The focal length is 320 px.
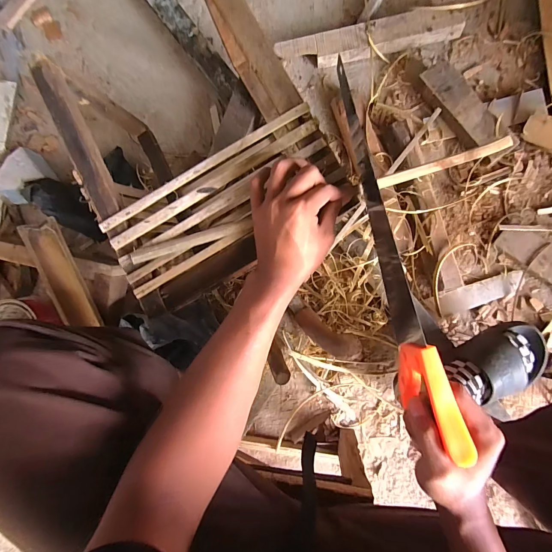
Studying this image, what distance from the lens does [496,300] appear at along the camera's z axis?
0.67 meters

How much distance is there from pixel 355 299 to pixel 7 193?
0.87 metres

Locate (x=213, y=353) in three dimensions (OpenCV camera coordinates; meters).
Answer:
(-0.064, 0.078, 0.320)

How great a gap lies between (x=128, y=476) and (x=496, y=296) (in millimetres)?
723

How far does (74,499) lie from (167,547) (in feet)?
0.34

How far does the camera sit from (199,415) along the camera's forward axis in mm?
289

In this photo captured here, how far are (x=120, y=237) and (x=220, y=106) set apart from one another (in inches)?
20.15

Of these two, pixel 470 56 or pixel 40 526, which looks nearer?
pixel 40 526

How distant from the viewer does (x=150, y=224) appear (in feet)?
1.31

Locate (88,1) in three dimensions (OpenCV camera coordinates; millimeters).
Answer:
(-479, -703, 810)

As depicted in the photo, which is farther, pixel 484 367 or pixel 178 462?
pixel 484 367

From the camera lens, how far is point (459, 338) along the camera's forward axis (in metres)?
0.67

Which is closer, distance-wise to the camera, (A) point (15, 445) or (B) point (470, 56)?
(A) point (15, 445)

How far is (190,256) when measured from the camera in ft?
1.29

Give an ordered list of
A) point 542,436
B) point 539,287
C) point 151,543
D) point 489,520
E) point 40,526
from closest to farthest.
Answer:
point 151,543, point 40,526, point 489,520, point 542,436, point 539,287

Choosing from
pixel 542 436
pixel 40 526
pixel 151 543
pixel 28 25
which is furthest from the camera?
pixel 28 25

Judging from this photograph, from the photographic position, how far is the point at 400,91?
71.1 centimetres

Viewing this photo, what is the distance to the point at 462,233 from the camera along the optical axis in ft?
2.25

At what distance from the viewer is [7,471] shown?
26.3 centimetres

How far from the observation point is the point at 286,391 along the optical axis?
2.345ft

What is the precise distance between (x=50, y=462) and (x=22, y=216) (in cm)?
76.0

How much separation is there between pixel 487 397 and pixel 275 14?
934 millimetres

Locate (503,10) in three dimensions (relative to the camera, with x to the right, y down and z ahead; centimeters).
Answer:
(50.1, -58.6, 69.6)
